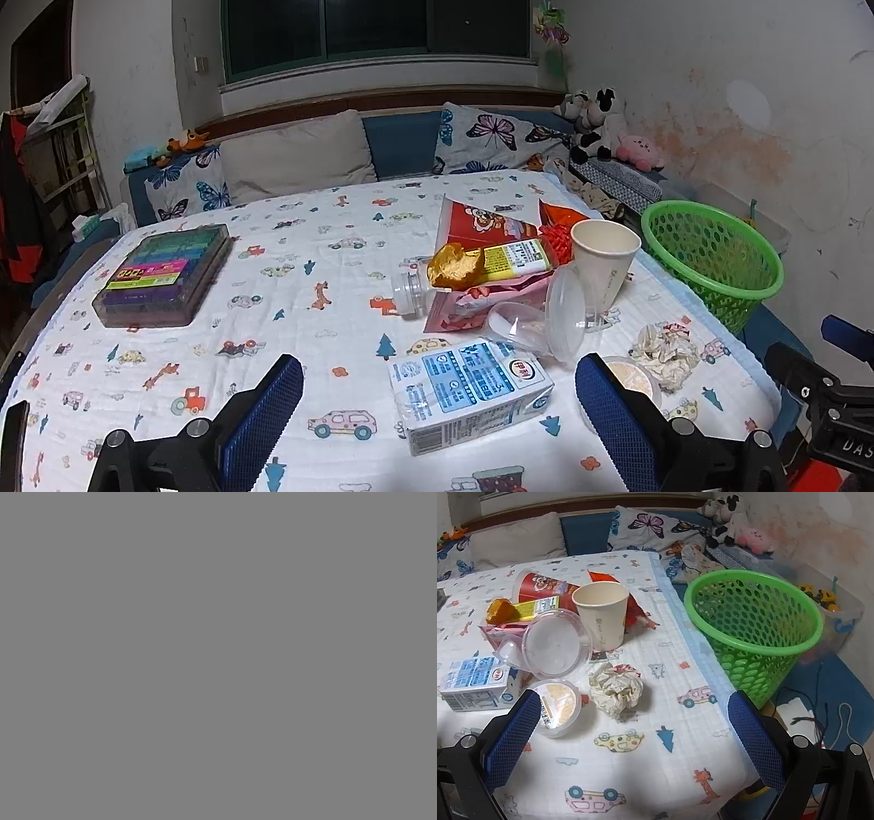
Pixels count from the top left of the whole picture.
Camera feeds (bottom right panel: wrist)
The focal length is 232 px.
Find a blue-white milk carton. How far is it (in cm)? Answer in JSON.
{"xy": [476, 682], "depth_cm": 22.3}
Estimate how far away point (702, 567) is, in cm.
119.6
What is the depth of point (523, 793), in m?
0.161
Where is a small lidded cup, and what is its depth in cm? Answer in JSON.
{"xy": [557, 707], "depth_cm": 22.0}
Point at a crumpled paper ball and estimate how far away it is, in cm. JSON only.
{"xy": [616, 689], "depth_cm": 22.0}
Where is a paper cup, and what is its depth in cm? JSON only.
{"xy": [603, 615], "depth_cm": 29.2}
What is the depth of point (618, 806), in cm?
16.2
